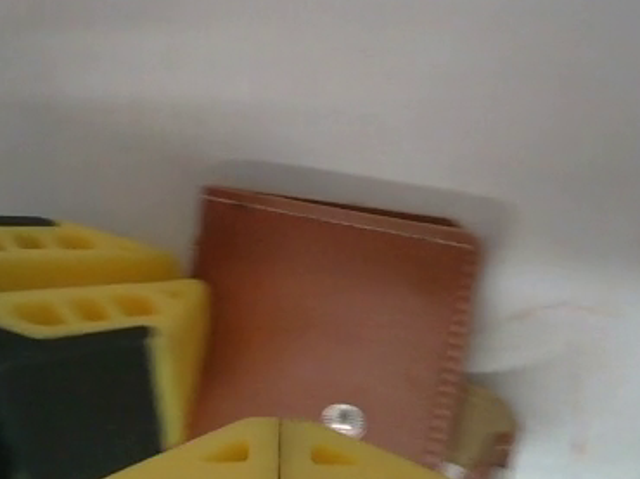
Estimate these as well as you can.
* **the surface at (274, 358) camera distance:** 18.0 centimetres
* **nearer to lens (the surface at (275, 464) / the surface at (208, 191)):** the surface at (275, 464)
* **deeper object, the surface at (68, 447) vs the surface at (621, 310):** the surface at (621, 310)
* **distance the surface at (275, 464) to the surface at (274, 358):** 10.3 centimetres
* **3D dist the surface at (621, 310) to the surface at (353, 80):** 8.9 centimetres
* **the surface at (332, 26) distance to camera:** 18.7 centimetres
